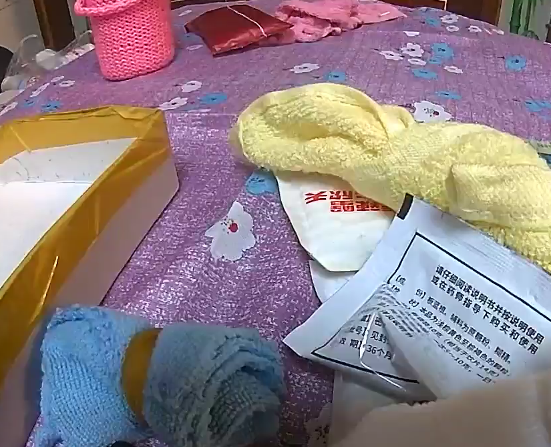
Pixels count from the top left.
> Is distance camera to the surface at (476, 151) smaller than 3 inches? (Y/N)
N
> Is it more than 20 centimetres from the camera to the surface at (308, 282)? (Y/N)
N
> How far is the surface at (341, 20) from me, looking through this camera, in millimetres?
About 422 millimetres.
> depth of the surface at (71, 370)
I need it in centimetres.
About 9.6 centimetres.
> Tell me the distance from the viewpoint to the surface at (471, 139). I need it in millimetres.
The camera is 122 millimetres from the surface at (471, 139).
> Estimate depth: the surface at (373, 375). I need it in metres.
It's about 0.104 metres away.
